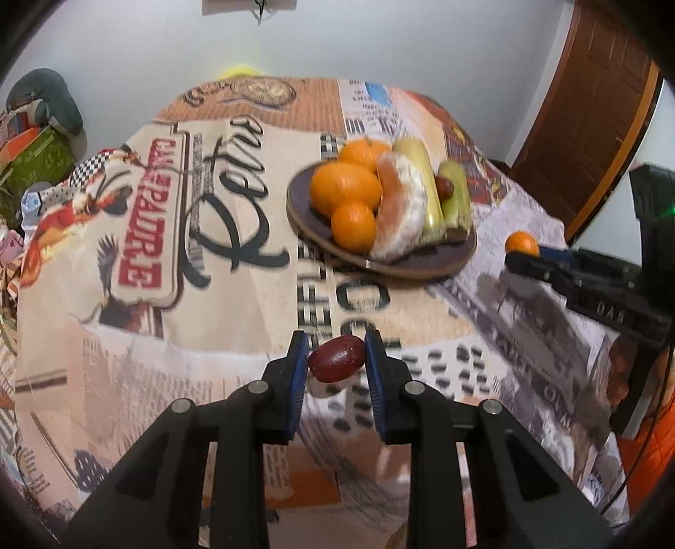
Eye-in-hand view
The distance between the camera and the spot at column 151, row 402 comes out to 10.7 centimetres.
The range from the camera to the small dark red plum-like fruit at column 337, row 359 is 12.2 centimetres.
The spot at column 149, row 105 sits deeper in the scene than the spot at column 437, row 221, by 58.7 centimetres.
